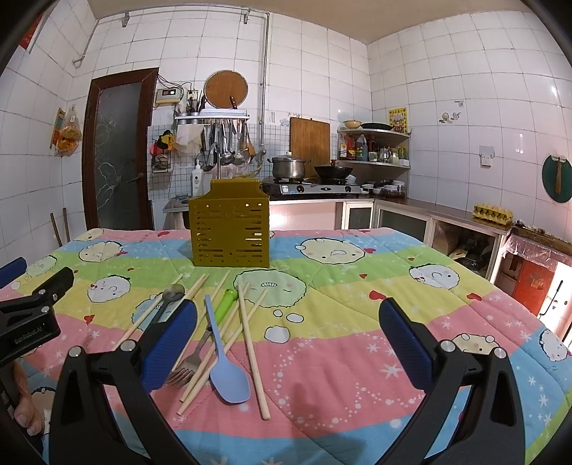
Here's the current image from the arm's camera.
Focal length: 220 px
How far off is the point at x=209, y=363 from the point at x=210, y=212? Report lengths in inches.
roughly 10.7 inches

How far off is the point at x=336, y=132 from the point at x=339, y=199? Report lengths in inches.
roughly 37.4 inches

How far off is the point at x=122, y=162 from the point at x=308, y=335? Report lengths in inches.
roughly 72.3 inches

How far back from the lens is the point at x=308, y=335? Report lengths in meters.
It's about 0.230 meters away.

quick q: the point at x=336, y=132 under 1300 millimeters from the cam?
Nope.

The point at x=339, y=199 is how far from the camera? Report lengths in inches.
Close to 59.6 inches.

